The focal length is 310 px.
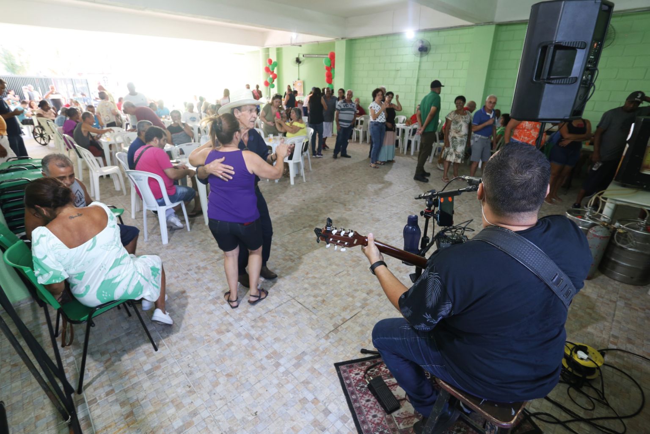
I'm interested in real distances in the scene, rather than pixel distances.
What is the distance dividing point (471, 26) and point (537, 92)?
18.6ft

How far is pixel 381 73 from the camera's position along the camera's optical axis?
28.9 feet

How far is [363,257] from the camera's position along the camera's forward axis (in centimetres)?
312

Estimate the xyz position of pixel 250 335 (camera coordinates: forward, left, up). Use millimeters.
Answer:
(2150, 514, -811)

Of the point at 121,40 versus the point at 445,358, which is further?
the point at 121,40

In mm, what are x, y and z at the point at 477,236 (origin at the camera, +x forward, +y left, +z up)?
(1019, -496, -64)

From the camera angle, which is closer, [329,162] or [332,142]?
[329,162]

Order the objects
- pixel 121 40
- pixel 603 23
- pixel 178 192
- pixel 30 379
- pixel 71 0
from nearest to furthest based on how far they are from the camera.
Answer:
pixel 30 379 → pixel 603 23 → pixel 178 192 → pixel 71 0 → pixel 121 40

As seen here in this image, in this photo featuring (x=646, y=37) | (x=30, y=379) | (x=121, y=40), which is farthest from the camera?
(x=121, y=40)

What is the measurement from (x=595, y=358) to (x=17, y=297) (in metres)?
3.98

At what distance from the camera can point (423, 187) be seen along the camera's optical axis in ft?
16.9

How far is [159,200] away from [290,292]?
5.87ft

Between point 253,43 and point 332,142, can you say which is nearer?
point 332,142

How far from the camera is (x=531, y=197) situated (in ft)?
3.14

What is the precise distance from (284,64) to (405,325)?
488 inches

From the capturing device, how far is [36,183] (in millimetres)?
1615

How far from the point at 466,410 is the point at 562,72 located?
2.34 m

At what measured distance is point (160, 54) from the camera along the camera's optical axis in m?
13.4

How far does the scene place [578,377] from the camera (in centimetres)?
181

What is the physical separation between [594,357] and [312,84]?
11.0m

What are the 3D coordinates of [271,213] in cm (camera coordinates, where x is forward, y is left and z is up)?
(410, 71, 4)

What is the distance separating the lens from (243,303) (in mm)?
2459

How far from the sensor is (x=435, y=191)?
75.7 inches
